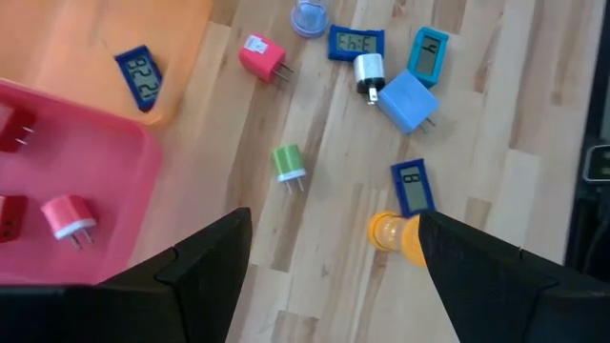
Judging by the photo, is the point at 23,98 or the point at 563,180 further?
the point at 563,180

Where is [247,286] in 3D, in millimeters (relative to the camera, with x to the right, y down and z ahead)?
(-63, 119, 327)

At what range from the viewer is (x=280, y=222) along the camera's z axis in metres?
0.336

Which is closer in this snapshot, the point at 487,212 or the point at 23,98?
the point at 23,98

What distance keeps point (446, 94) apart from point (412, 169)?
0.343 feet

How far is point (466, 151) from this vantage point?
0.363 m

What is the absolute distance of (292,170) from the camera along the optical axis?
0.312 metres

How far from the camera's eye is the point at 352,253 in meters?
0.341

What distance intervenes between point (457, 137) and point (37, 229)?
464mm

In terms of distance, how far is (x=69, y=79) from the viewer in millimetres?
325

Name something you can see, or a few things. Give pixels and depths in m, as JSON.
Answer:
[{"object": "clocks", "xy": [357, 43], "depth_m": 0.350}]

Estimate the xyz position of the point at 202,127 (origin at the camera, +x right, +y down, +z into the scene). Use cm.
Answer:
(-11.4, -5.1, 33.6)

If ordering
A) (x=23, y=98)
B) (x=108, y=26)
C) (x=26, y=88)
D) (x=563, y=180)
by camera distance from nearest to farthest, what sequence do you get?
(x=26, y=88)
(x=23, y=98)
(x=108, y=26)
(x=563, y=180)

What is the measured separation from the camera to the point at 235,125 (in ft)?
1.115

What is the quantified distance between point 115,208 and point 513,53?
1.625 ft

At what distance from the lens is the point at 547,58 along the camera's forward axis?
0.384 m

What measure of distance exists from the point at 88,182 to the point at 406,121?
342mm

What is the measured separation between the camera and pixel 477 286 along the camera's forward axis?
0.248ft
